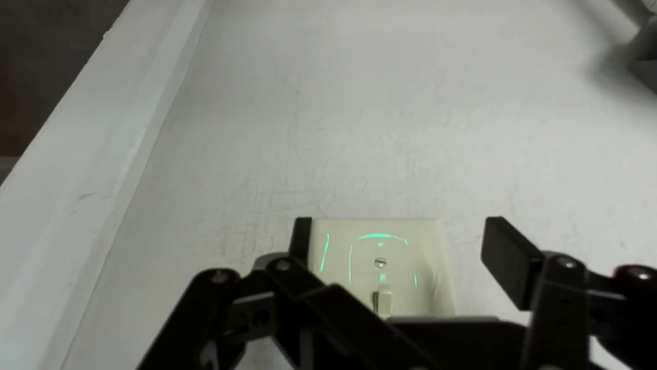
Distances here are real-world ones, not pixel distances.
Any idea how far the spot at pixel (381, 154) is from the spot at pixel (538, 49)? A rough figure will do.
20 centimeters
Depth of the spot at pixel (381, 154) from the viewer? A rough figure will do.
27 centimeters
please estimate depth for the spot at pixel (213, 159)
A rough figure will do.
27 centimeters
